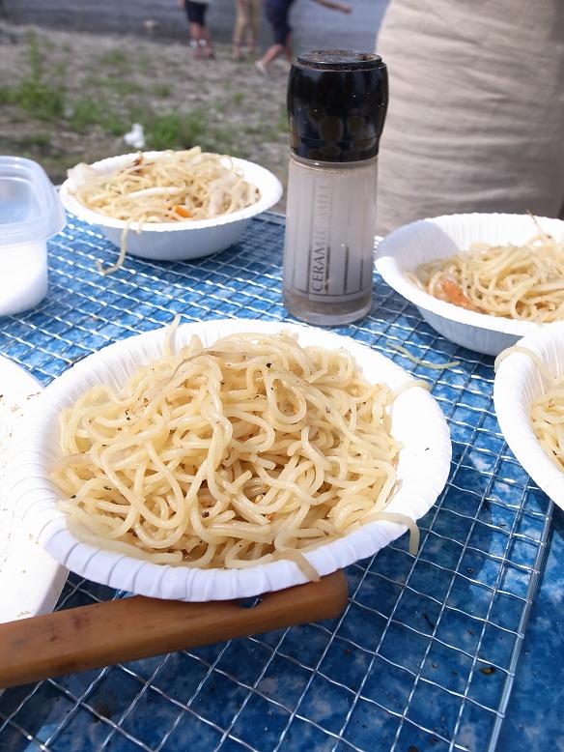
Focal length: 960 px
Q: Tell me the distance between the pepper grinder at (x=333, y=185) and the plate of noodles at (x=228, y=459).
A) 3.4 in
B) 13.4 in
C) 6.8 in
A: C
Q: From where this photo was taken, how far away is the plate of noodles at (x=228, y=459)?
A) 15.7 in
B) 9.9 in
C) 25.0 in
A: A
Q: What is the depth value of the pepper grinder?
A) 12.0 in
B) 31.8 in
C) 19.5 in
A: C
Q: Measure how far the spot at (x=255, y=428) and the spot at (x=193, y=210) are from each other.
A) 9.8 in
B) 5.1 in
C) 2.7 in
D) 18.8 in
A: A
Q: Depth-wise, which is further back, the spot at (x=555, y=141) or the spot at (x=141, y=479)?
A) the spot at (x=555, y=141)
B) the spot at (x=141, y=479)
A: A
Q: Which lies at a shorter distance from the camera: the spot at (x=255, y=428) or the spot at (x=193, y=210)?
A) the spot at (x=255, y=428)
B) the spot at (x=193, y=210)
A: A
Q: Any idea how far the spot at (x=141, y=479) is from the spot at (x=555, y=141)?
A) 11.8 in
B) 18.2 in
C) 5.0 in
D) 7.7 in
A: B
